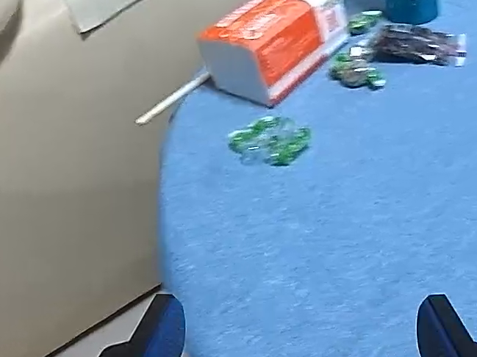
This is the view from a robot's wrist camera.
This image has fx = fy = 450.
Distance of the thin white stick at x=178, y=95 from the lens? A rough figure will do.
About 48 centimeters.

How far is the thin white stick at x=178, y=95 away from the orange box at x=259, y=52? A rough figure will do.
About 14 centimeters.

